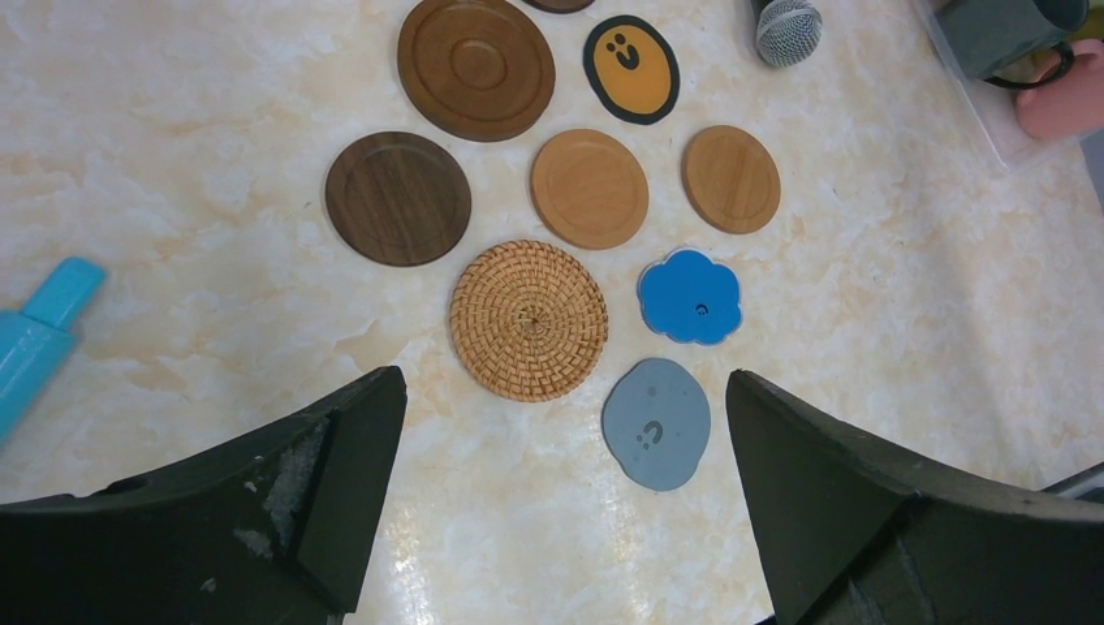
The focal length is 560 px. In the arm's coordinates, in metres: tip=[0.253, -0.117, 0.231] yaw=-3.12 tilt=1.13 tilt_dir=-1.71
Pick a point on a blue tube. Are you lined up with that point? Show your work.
Blue tube: pixel (35, 339)
Where the gripper would land if lowered vertically: (449, 420)
Error right in the image ≈ -0.202 m
Error up in the image ≈ 0.033 m
Image right, in the arm's axes = (cos(yaw), sin(yaw)) = (cos(-3.12), sin(-3.12)) = (-1.000, -0.022)
Image up, in the arm's axes = (-sin(yaw), cos(yaw)) = (0.022, -1.000)
Move = error right × image right + error up × image up = -0.202 × (-1.000, -0.022) + 0.033 × (0.022, -1.000) = (0.203, -0.029) m
New position = tip + move = (0.253, -0.117) + (0.203, -0.029) = (0.456, -0.146) m
Length of the move = √(0.203² + (-0.029)²) = 0.205 m
Lined up (within 0.02 m)? 0.205 ≥ 0.02, so no
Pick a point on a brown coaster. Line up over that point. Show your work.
Brown coaster: pixel (526, 313)
Where the gripper would land if lowered vertically: (449, 420)
Error right in the image ≈ 0.047 m
Error up in the image ≈ 0.070 m
Image right, in the arm's axes = (cos(yaw), sin(yaw)) = (cos(-3.12), sin(-3.12)) = (-1.000, -0.022)
Image up, in the arm's axes = (-sin(yaw), cos(yaw)) = (0.022, -1.000)
Move = error right × image right + error up × image up = 0.047 × (-1.000, -0.022) + 0.070 × (0.022, -1.000) = (-0.045, -0.071) m
New position = tip + move = (0.253, -0.117) + (-0.045, -0.071) = (0.208, -0.188) m
Length of the move = √((-0.045)² + (-0.071)²) = 0.084 m
Lined up to begin with (within 0.02 m)? 0.084 ≥ 0.02, so no
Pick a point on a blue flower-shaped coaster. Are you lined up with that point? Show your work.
Blue flower-shaped coaster: pixel (688, 289)
Where the gripper would land if lowered vertically: (449, 420)
Error right in the image ≈ 0.171 m
Error up in the image ≈ 0.098 m
Image right, in the arm's axes = (cos(yaw), sin(yaw)) = (cos(-3.12), sin(-3.12)) = (-1.000, -0.022)
Image up, in the arm's axes = (-sin(yaw), cos(yaw)) = (0.022, -1.000)
Move = error right × image right + error up × image up = 0.171 × (-1.000, -0.022) + 0.098 × (0.022, -1.000) = (-0.169, -0.102) m
New position = tip + move = (0.253, -0.117) + (-0.169, -0.102) = (0.084, -0.219) m
Length of the move = √((-0.169)² + (-0.102)²) = 0.197 m
Lined up (within 0.02 m)? 0.197 ≥ 0.02, so no
